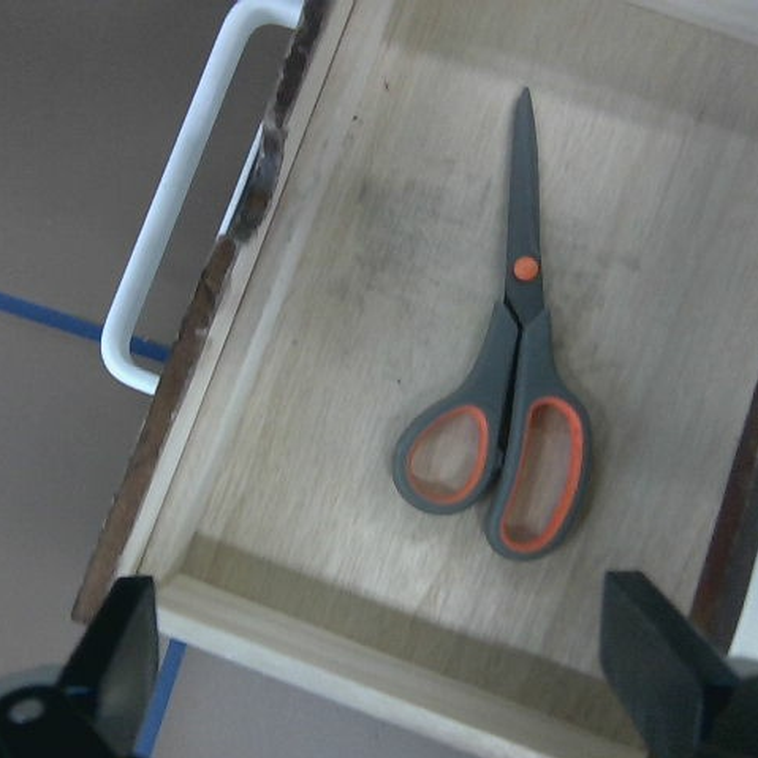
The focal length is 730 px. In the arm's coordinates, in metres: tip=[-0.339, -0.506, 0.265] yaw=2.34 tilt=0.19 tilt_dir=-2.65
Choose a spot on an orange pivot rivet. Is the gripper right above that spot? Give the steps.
Orange pivot rivet: pixel (526, 268)
Spot straight below the gripper: (331, 549)
Error right in the picture ≈ 0.080 m
Error up in the picture ≈ 0.114 m
Picture right, in the arm's axes = (cos(yaw), sin(yaw)) = (cos(2.34), sin(2.34)) = (-0.696, 0.718)
Picture up, in the arm's axes = (-sin(yaw), cos(yaw)) = (-0.718, -0.696)
Move = error right · picture right + error up · picture up = 0.080 · (-0.696, 0.718) + 0.114 · (-0.718, -0.696) = (-0.138, -0.022) m
Target = tip + move = (-0.339, -0.506) + (-0.138, -0.022) = (-0.477, -0.528) m
Length of the move = √((-0.138)² + (-0.022)²) = 0.140 m
Lined up (within 0.02 m)? 0.140 ≥ 0.02, so no
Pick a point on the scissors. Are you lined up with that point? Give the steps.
Scissors: pixel (459, 447)
Spot straight below the gripper: (331, 549)
Error right in the picture ≈ 0.052 m
Error up in the picture ≈ 0.041 m
Picture right, in the arm's axes = (cos(yaw), sin(yaw)) = (cos(2.34), sin(2.34)) = (-0.696, 0.718)
Picture up, in the arm's axes = (-sin(yaw), cos(yaw)) = (-0.718, -0.696)
Move = error right · picture right + error up · picture up = 0.052 · (-0.696, 0.718) + 0.041 · (-0.718, -0.696) = (-0.066, 0.009) m
Target = tip + move = (-0.339, -0.506) + (-0.066, 0.009) = (-0.405, -0.497) m
Length of the move = √((-0.066)² + 0.009²) = 0.067 m
Lined up (within 0.02 m)? 0.067 ≥ 0.02, so no
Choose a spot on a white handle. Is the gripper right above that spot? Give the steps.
White handle: pixel (157, 238)
Spot straight below the gripper: (331, 549)
Error right in the picture ≈ -0.068 m
Error up in the picture ≈ 0.123 m
Picture right, in the arm's axes = (cos(yaw), sin(yaw)) = (cos(2.34), sin(2.34)) = (-0.696, 0.718)
Picture up, in the arm's axes = (-sin(yaw), cos(yaw)) = (-0.718, -0.696)
Move = error right · picture right + error up · picture up = -0.068 · (-0.696, 0.718) + 0.123 · (-0.718, -0.696) = (-0.041, -0.134) m
Target = tip + move = (-0.339, -0.506) + (-0.041, -0.134) = (-0.380, -0.640) m
Length of the move = √((-0.041)² + (-0.134)²) = 0.140 m
Lined up (within 0.02 m)? 0.140 ≥ 0.02, so no
